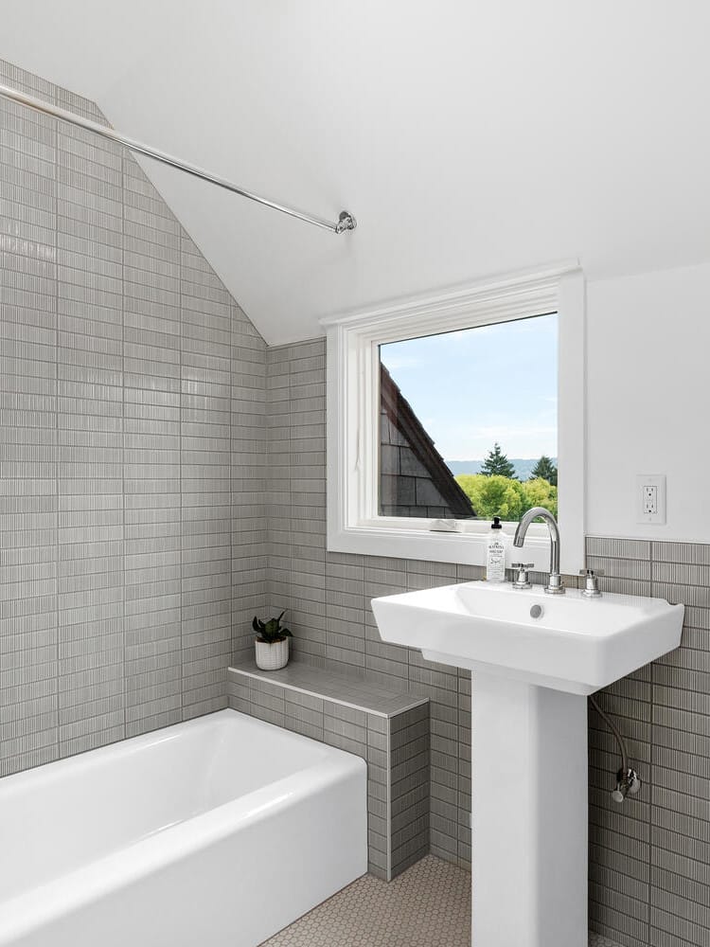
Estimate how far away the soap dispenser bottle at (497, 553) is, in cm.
203.9
